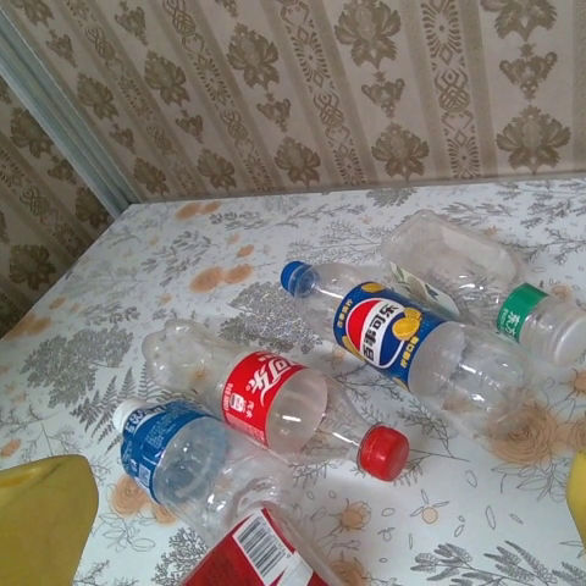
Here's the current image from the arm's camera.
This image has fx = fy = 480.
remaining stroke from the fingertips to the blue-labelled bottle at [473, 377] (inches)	6.3
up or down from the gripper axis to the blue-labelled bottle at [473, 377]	down
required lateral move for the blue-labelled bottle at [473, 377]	right
